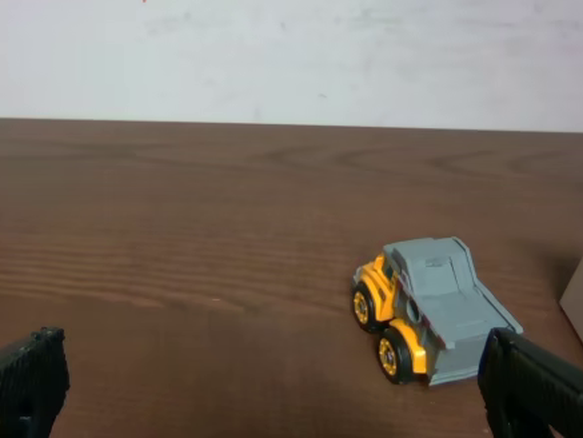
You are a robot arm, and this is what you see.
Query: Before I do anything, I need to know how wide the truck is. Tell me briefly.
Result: For the truck, the width is 7.7 cm.
